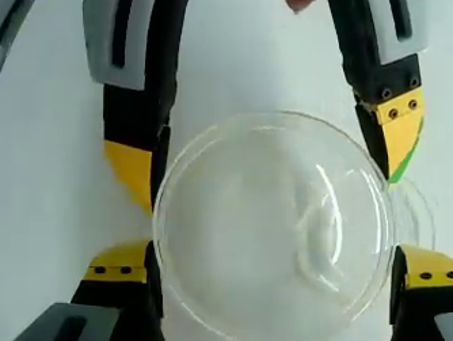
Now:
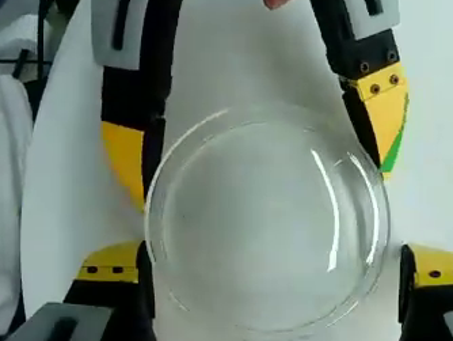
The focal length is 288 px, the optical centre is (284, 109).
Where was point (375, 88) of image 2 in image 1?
moved
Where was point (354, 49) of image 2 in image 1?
moved
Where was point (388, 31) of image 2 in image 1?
moved
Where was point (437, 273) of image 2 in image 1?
on the gripper
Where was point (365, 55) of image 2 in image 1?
moved
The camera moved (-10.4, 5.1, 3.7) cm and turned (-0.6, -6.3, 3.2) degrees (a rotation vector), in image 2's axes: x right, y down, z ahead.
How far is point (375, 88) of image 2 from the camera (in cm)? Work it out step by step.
In image 1: it moved, so can't triangulate
Depth by eye ≈ 11.0 cm
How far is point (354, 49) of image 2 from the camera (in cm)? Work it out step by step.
In image 1: it moved, so can't triangulate
Depth by eye ≈ 10.4 cm
